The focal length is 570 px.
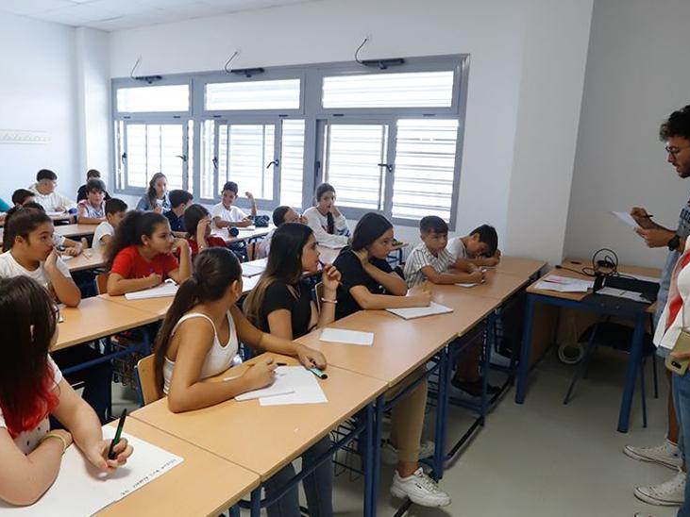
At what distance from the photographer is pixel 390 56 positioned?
5.86 m

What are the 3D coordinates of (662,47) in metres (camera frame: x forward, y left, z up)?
(4.49, -2.38, 1.60)

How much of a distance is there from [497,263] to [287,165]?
3.23 meters

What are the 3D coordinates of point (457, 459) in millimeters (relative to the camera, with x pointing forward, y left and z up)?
(2941, -563, -1027)

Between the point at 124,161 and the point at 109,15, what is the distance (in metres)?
2.09

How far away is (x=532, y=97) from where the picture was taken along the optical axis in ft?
14.7

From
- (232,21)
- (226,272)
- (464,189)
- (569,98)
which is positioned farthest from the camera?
(232,21)

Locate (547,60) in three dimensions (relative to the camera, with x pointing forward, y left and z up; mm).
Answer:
(4404, -1514, 1489)

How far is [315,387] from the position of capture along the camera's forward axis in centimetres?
193

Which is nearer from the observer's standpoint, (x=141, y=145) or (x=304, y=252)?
(x=304, y=252)

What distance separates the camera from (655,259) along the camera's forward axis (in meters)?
4.72

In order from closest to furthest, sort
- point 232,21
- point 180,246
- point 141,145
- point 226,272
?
point 226,272, point 180,246, point 232,21, point 141,145

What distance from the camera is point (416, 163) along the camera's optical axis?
5.99 meters

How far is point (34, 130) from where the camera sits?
7589 millimetres

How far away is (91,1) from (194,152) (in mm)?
2147

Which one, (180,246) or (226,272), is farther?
(180,246)

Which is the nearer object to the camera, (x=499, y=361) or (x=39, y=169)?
(x=499, y=361)

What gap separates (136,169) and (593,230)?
625 cm

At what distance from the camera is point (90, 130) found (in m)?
8.09

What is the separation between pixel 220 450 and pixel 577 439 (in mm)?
2460

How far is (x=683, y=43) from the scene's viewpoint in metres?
4.44

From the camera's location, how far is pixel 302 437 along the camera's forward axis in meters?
1.59

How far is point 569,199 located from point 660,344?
2916 millimetres
